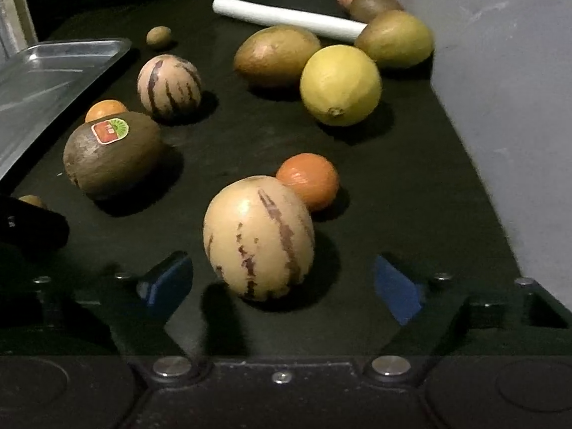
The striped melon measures 4.7 cm across.
